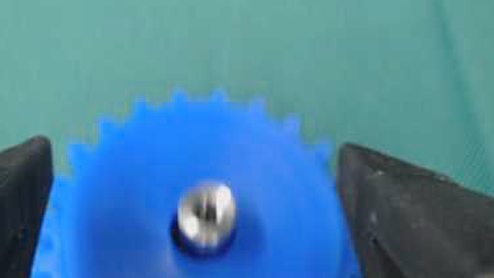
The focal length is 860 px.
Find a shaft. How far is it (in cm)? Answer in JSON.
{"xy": [207, 211], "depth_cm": 17.5}
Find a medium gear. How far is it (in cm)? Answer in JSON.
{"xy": [196, 269], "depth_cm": 17.5}
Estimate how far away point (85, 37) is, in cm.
24.7
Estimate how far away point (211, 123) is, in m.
0.188
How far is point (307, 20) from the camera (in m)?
0.251
